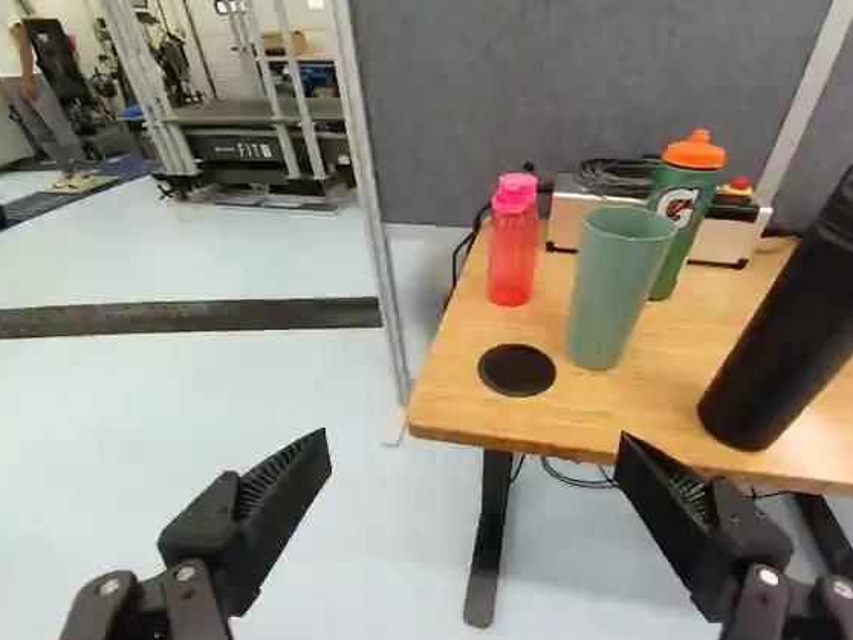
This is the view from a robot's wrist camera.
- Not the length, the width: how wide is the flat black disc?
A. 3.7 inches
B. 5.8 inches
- A
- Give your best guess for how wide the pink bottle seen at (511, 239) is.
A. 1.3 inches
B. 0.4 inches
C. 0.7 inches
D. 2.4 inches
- D
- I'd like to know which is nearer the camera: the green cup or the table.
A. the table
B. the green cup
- B
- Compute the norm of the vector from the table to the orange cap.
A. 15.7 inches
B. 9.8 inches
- A
